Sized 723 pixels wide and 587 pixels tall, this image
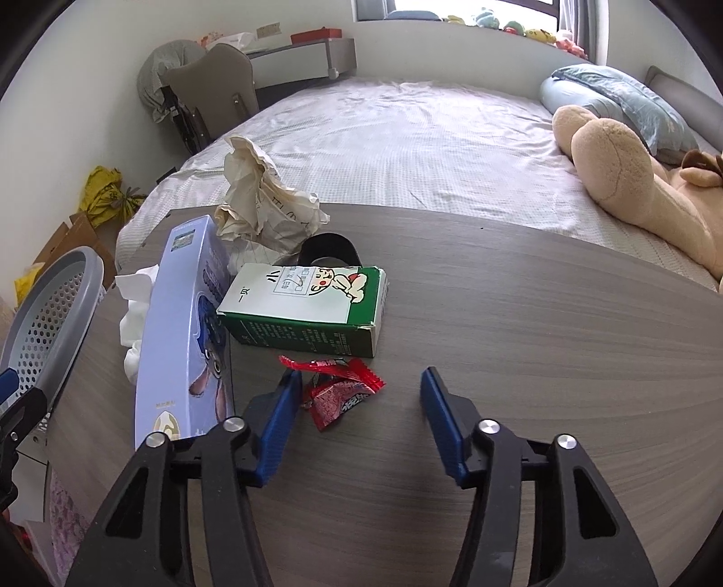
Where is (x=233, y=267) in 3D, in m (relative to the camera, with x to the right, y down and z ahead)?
(-0.085, -0.023, 0.169)

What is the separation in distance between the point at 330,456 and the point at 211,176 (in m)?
0.614

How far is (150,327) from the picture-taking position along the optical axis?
0.105 metres

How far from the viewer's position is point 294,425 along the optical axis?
0.120 meters

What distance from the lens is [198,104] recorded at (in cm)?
88.0

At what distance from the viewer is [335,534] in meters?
0.087

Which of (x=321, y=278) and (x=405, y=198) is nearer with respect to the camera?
(x=321, y=278)

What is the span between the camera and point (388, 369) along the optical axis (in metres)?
0.134

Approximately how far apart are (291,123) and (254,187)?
2.374ft

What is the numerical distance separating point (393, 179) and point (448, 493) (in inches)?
16.63

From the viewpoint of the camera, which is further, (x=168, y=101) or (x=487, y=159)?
(x=168, y=101)

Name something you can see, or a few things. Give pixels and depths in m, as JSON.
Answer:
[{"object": "crumpled red foil snack wrapper", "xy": [338, 392], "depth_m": 0.117}, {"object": "grey wood-grain table", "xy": [542, 316], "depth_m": 0.142}]

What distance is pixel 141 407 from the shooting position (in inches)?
3.21

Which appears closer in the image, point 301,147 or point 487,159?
point 487,159

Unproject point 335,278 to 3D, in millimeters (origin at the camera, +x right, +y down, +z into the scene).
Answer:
(-13, -12, 135)

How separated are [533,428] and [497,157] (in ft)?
1.819

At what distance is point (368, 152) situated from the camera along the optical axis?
1.595ft

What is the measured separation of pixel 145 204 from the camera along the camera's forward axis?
507 millimetres
